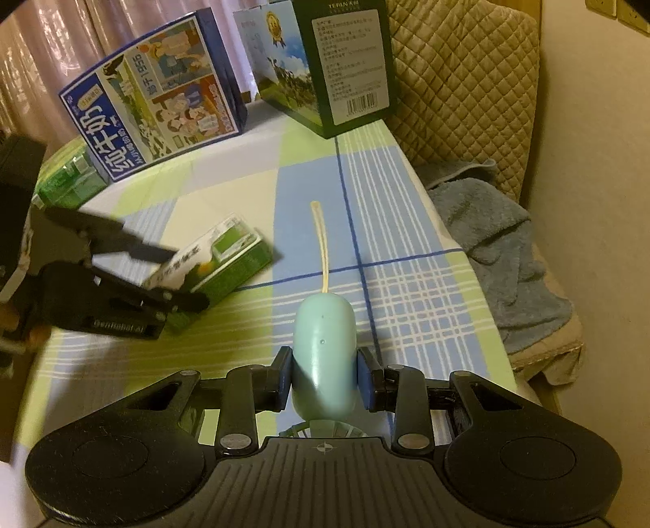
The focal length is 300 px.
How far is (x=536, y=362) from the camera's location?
19.17 inches

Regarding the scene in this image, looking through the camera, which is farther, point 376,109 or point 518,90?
point 518,90

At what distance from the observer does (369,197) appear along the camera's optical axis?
29.8cm

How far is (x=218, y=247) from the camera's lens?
0.249 metres

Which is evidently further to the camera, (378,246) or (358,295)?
(378,246)

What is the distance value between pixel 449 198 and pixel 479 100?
24.7cm

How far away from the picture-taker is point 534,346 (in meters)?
0.460

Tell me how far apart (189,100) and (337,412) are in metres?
0.466

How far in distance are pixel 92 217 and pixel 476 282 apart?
1.066ft

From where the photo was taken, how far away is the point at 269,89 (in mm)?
446

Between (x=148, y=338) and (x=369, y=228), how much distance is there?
0.206 m

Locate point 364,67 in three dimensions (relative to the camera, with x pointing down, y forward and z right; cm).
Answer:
(-27.0, 31.7, 4.8)

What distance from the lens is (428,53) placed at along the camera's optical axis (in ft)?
1.347

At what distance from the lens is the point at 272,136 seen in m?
0.413

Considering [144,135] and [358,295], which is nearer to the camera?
[358,295]

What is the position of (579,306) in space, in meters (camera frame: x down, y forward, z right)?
(0.069, 0.549, 0.624)

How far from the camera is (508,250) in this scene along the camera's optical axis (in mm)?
511

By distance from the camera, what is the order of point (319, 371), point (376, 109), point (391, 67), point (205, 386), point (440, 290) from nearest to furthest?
point (205, 386)
point (319, 371)
point (440, 290)
point (391, 67)
point (376, 109)

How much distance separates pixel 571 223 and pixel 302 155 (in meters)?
0.647

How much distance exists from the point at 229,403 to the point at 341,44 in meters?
0.376

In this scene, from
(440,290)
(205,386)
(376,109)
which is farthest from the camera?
(376,109)

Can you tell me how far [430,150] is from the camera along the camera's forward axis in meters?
0.570

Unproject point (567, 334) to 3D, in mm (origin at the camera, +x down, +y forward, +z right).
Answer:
(114, 454, 482)
